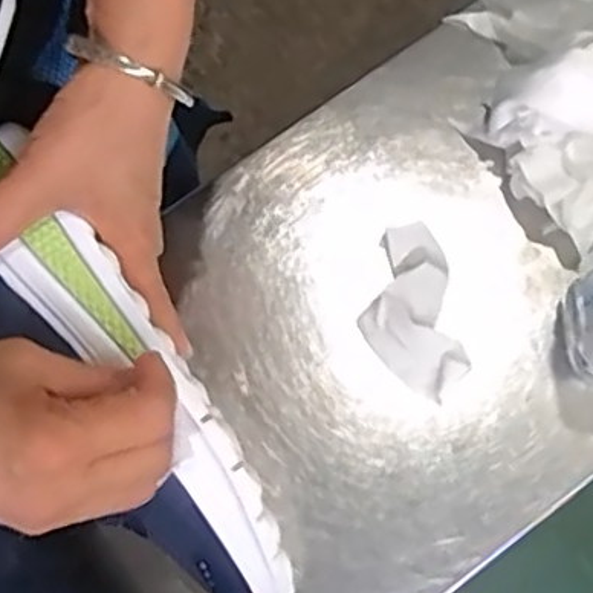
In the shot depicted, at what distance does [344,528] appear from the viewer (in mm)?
484

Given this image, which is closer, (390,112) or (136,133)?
(136,133)

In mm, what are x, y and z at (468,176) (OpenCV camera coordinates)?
(104, -72, 523)

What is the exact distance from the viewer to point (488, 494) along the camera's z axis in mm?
481

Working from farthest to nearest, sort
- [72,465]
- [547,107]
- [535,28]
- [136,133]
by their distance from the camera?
[535,28] → [547,107] → [136,133] → [72,465]

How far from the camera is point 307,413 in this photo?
1.625ft

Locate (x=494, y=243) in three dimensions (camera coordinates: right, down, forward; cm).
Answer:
(11.7, -3.1, 51.6)

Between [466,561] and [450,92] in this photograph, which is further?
[450,92]

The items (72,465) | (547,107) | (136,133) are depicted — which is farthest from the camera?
(547,107)

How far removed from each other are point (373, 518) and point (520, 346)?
127 millimetres

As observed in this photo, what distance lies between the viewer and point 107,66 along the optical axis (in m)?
0.342

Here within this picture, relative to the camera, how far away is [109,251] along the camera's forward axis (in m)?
0.375

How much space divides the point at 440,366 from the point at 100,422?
234 mm

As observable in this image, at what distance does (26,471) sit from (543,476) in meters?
0.291

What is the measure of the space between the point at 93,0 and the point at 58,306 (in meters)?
0.124

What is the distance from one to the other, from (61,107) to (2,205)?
44 mm

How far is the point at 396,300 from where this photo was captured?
0.495m

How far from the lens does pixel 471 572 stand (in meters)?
0.474

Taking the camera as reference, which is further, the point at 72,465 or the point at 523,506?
the point at 523,506

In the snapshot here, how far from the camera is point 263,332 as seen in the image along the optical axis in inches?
20.02

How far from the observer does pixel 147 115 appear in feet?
1.158

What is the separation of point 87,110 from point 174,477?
158 mm

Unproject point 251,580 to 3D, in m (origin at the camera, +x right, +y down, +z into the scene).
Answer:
(-0.020, 0.127, 0.405)
